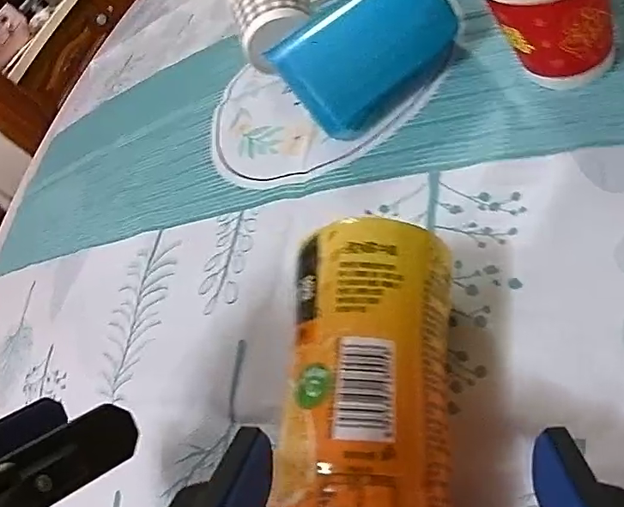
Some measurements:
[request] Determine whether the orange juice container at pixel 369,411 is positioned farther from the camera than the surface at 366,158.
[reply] No.
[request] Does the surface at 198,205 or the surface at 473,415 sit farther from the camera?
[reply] The surface at 198,205.
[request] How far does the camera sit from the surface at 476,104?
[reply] 26.3cm.
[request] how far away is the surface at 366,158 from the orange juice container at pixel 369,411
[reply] 16.9cm.
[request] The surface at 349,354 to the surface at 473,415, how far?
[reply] 6.1cm.
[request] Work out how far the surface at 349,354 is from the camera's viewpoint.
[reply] 16.1cm.
